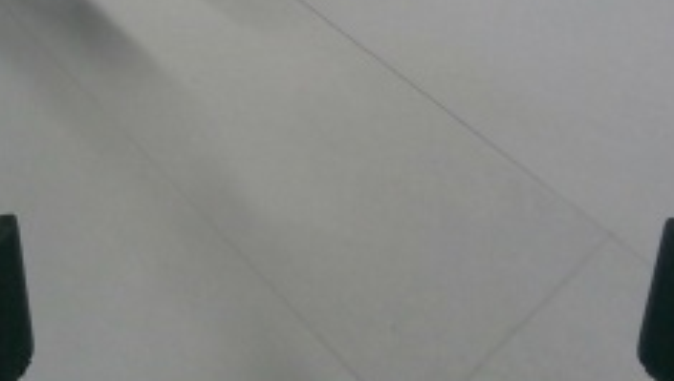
The surface at x=580, y=81 is at a depth of 24.4 cm.
The actual distance between the surface at x=342, y=333 and the surface at x=325, y=267 is close to 2.2 cm.
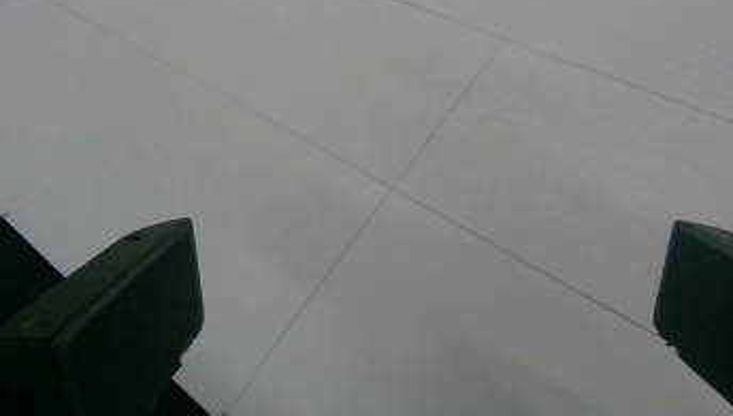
The surface at x=209, y=261 is at a depth of 19.6 cm.
The actual distance between the surface at x=282, y=9 and the surface at x=62, y=208 is close to 15.0 cm.
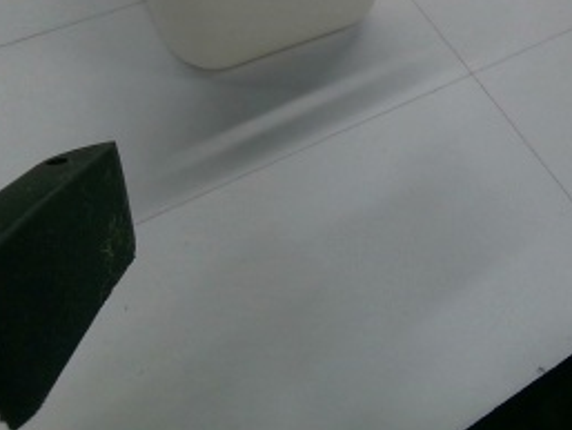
The surface at x=343, y=366 is at a depth of 15.0 cm.
The actual distance between the surface at x=130, y=284 and the surface at x=477, y=34 is close to 17.3 cm.
